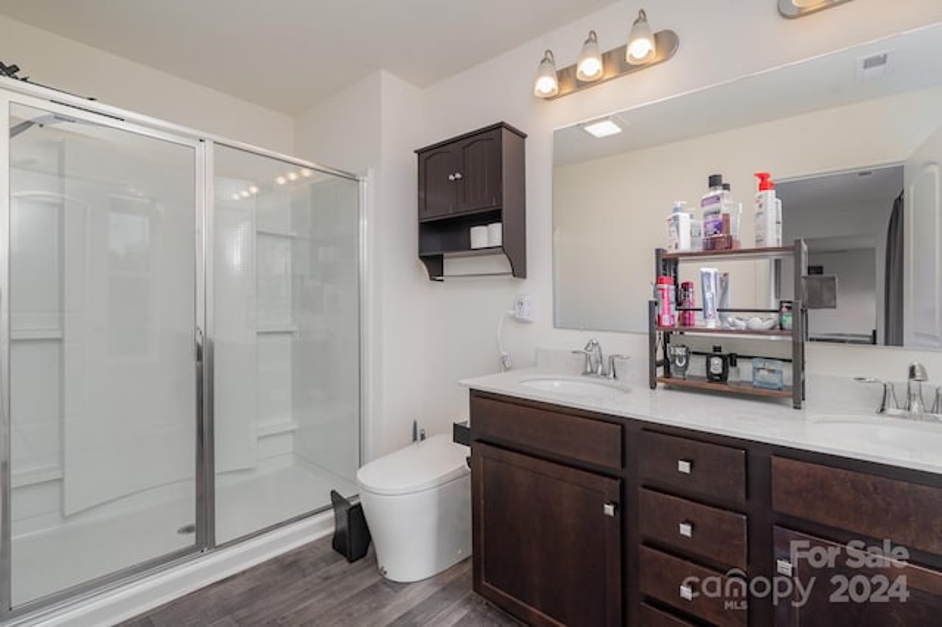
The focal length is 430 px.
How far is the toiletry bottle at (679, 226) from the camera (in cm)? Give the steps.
Edge pixels: (679, 201), (679, 251)
True size ≈ 17.4 cm
Size in pixels = 251 - 201 = 50 px
Distance from the camera = focal length · true size / size in pixels = 430 · 17.4 / 50 = 149.6 cm
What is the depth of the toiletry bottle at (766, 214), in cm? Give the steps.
Edge pixels: (766, 172), (766, 247)
True size ≈ 23.4 cm
Size in pixels = 247 - 172 = 75 px
Distance from the camera = focal length · true size / size in pixels = 430 · 23.4 / 75 = 134.2 cm
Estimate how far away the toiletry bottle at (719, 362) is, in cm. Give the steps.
Edge pixels: (719, 345), (716, 382)
True size ≈ 12.6 cm
Size in pixels = √((719 - 716)² + (382 - 345)²) = 37 px
Distance from the camera = focal length · true size / size in pixels = 430 · 12.6 / 37 = 146.4 cm
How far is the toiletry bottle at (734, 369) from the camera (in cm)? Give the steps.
Edge pixels: (734, 352), (734, 381)
True size ≈ 9.8 cm
Size in pixels = 381 - 352 = 29 px
Distance from the camera = focal length · true size / size in pixels = 430 · 9.8 / 29 = 145.3 cm
